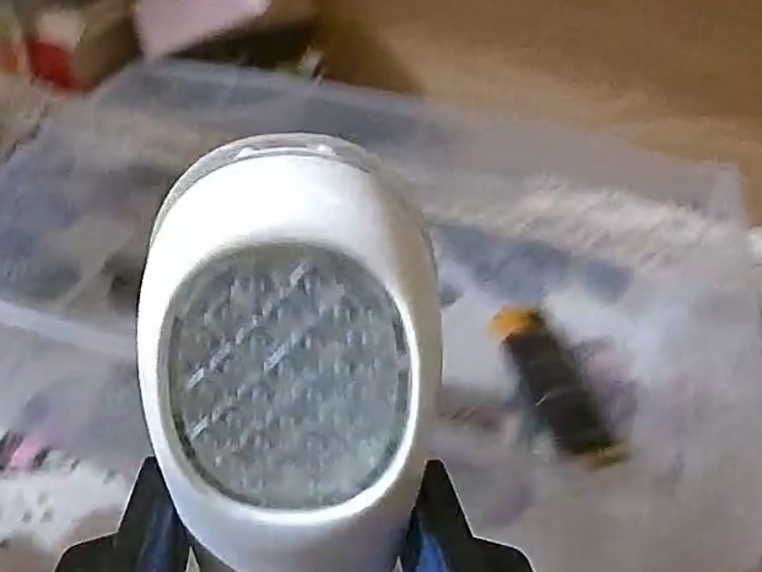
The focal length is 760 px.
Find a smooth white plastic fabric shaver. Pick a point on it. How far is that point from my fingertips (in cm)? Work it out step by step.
Where the fingertips would meet: at (294, 508), depth ≈ 12.9 cm
Smooth white plastic fabric shaver: at (290, 319), depth ≈ 8.2 cm
Ahead = object depth - fingertip depth = 8.2 - 12.9 = -4.7 cm
Right of the fingertips ≈ -0.1 cm
Down from the fingertips ≈ -3.4 cm
Distance = √(ahead² + right² + down²) = √((-4.7)² + (-0.1)² + (-3.4)²) = 5.8 cm
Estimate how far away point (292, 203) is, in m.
0.080
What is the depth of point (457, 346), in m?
0.281
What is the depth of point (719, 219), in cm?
24.1
